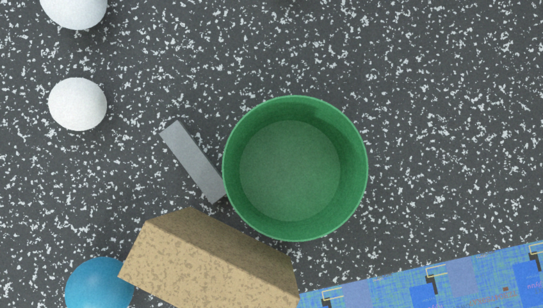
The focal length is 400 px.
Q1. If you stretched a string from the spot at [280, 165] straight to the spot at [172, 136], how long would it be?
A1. 0.122 m

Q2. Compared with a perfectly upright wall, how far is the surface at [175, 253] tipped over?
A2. 90 degrees

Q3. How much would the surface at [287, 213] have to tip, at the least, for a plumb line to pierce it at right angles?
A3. 0 degrees

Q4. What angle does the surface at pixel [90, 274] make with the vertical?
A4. 51 degrees

